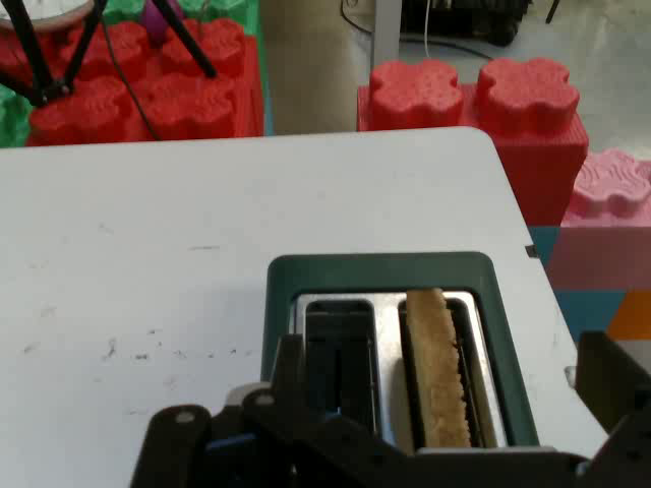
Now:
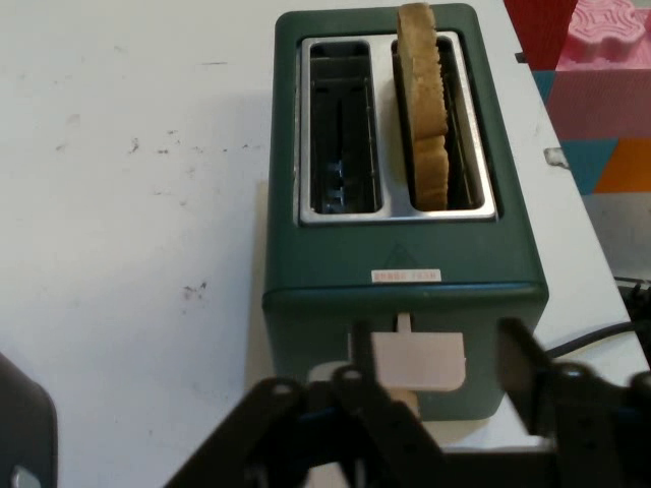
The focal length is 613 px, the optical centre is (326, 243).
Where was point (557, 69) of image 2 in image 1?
[562, 225]
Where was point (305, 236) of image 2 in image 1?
out of view
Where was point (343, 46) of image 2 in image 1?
[343, 302]
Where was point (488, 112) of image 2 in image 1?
[515, 410]
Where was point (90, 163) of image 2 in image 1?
[59, 369]
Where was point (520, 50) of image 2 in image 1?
[530, 242]
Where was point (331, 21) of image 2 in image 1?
[330, 272]
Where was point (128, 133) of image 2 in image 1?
[106, 332]
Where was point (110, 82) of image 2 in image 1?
[92, 268]
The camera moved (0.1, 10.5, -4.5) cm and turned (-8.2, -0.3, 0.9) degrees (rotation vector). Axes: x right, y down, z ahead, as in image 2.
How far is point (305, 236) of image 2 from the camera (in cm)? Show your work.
Match in image 1: out of view, so can't triangulate
Depth ≈ 29.2 cm
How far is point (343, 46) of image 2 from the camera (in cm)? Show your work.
Match in image 1: (343, 302)
Lens distortion: small
Without the rotation = (343, 302) rotated by (8.2, 0.3, -0.9) degrees = (346, 214)
Disparity in y = 214 - 46 = 168 px
Pixels from centre = 214 - 243 = -29 px
Depth = (focal length · move down - pixels from centre · move ahead) / disparity = (613 · 10.5 - (-29) · (-4.5)) / 168 = (6436.5 - 130.5) / 168 = 6306 / 168 = 37.5 cm
